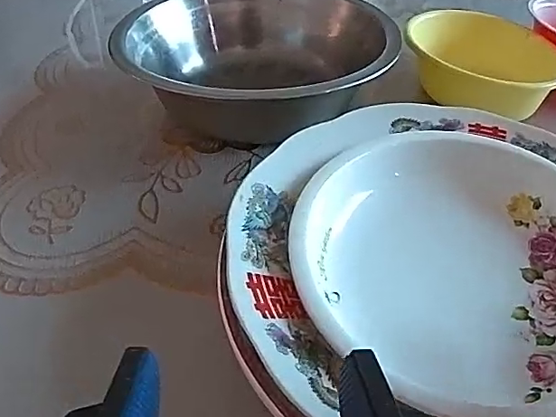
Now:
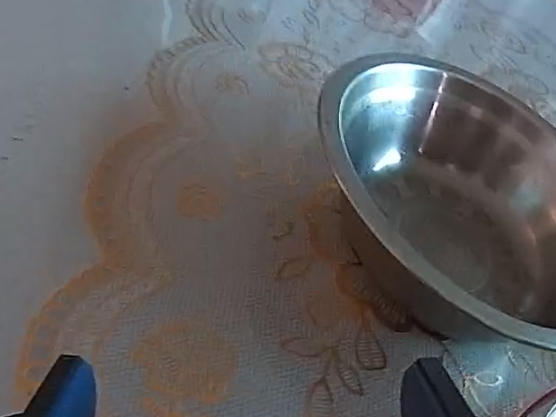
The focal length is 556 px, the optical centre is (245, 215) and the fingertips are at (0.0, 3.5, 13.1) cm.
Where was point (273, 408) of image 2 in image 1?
[114, 211]
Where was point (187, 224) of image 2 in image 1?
[61, 138]
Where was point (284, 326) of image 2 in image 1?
[123, 170]
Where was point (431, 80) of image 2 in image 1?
[198, 1]
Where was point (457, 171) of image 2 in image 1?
[244, 48]
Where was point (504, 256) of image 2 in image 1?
[296, 76]
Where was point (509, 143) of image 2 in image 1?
[270, 11]
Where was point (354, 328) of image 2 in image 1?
[176, 159]
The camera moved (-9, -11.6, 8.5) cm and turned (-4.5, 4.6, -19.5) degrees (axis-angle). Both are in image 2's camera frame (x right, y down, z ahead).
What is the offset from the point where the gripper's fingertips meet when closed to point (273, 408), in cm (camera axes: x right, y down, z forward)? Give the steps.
Same point in image 1: (114, 211)
Lens distortion: small
Corrected for the turn = (114, 211) rotated by (4.5, -4.6, 19.5) degrees = (82, 115)
Parallax in y = 115 - 408 = -293 px
Pixels from centre = 115 - 215 = -100 px
Depth = (focal length · move down - pixels from centre · move ahead) / parallax = (556 · (-11.6) - (-100) · 8.5) / (-293) = (-6449.6 - (-850)) / (-293) = -5599.6 / (-293) = 19.1 cm
Right of the camera ≈ 1.0 cm
Down from the camera ≈ 6.9 cm
From the fingertips = (right, down, depth) - fingertips = (1.0, 6.9, 19.1) - (0.0, 3.5, 13.1) = (1.0, 3.4, 6.0) cm
Between the fingers? no
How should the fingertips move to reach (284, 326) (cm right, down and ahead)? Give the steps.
Same point in image 1: (123, 170)
Lens distortion: small
Corrected for the turn = (123, 170) rotated by (4.5, -4.6, 19.5) degrees = (105, 78)
Parallax in y = 78 - 326 = -248 px
Pixels from centre = 78 - 215 = -137 px
Depth = (focal length · move down - pixels from centre · move ahead) / parallax = (556 · (-11.6) - (-137) · 8.5) / (-248) = (-6449.6 - (-1164.5)) / (-248) = -5285.1 / (-248) = 21.3 cm
Right of the camera = (x - centre x) · depth / focal length = (284 - 245) · 21.3 / 556 = 1.5 cm
Down from the camera = (y - centre y) · depth / focal length = (326 - 215) · 21.3 / 556 = 4.3 cm
From the fingertips = (right, down, depth) - fingertips = (1.5, 4.3, 21.3) - (0.0, 3.5, 13.1) = (1.5, 0.8, 8.2) cm
Between the fingers? no
